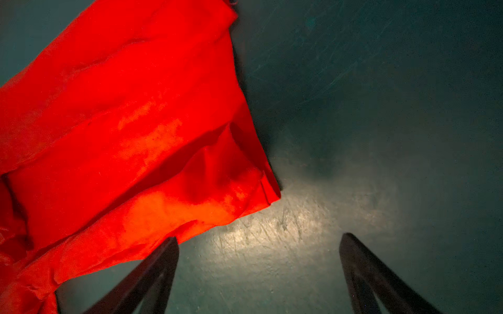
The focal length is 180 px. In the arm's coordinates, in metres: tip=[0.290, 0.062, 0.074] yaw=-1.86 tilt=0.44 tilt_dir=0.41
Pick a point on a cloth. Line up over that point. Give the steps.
Cloth: at (133, 160)
Where the gripper would land: (267, 208)
Gap right in the image ≈ -0.149 m
Gap up in the image ≈ 0.028 m
Image right, in the arm's axes = (cos(yaw), sin(yaw)) = (cos(-1.86), sin(-1.86)) = (-0.285, -0.958)
Image up, in the arm's axes = (-sin(yaw), cos(yaw)) = (0.958, -0.285)
Move = gap right × image right + gap up × image up = -0.149 × (-0.285, -0.958) + 0.028 × (0.958, -0.285) = (0.069, 0.135) m
New position = tip + move = (0.290, 0.062) + (0.069, 0.135) = (0.359, 0.197) m
Distance to move = √(0.069² + 0.135²) = 0.152 m
Lined up before the move (within 0.02 m)? 0.152 ≥ 0.02, so no
